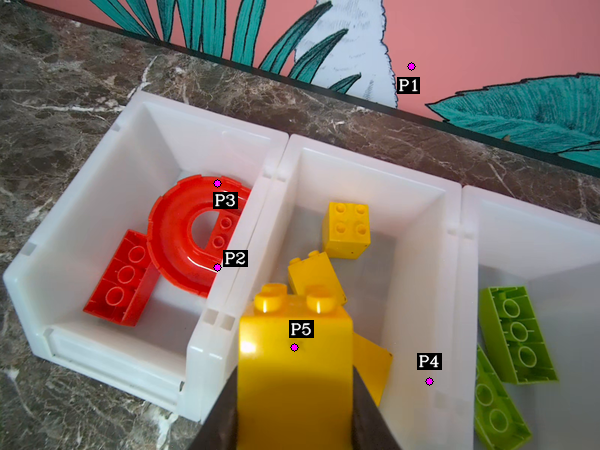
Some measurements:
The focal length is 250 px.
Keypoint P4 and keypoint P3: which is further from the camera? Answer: Keypoint P3
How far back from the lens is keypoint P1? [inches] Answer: 11.6 in
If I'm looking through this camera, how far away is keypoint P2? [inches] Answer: 7.6 in
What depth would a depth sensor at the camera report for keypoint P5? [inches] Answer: 2.7 in
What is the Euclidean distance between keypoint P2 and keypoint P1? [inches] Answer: 11.5 in
